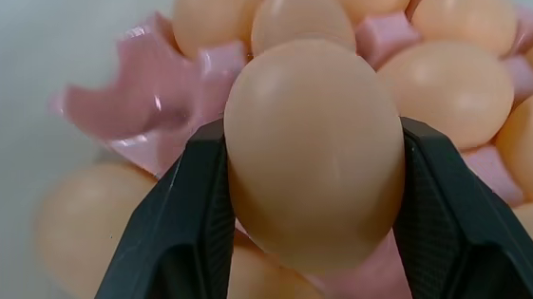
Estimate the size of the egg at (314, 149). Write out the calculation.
True size ~ 4.9 cm
Endpoints: (305, 40), (326, 272)
Apparent size = sqrt((326 - 305)**2 + (272 - 40)**2) = 233 px
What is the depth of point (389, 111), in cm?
7.8
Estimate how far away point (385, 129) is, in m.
0.075
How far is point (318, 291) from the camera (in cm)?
9.9
